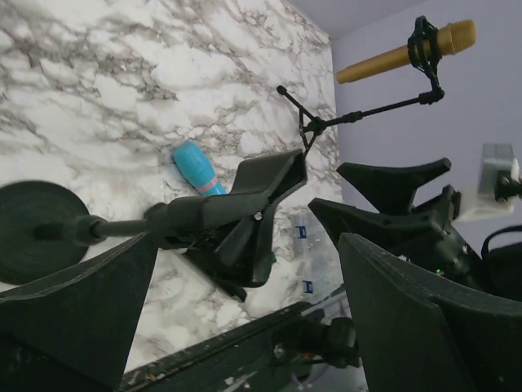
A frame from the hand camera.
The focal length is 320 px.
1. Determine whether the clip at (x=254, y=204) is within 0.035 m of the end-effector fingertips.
yes
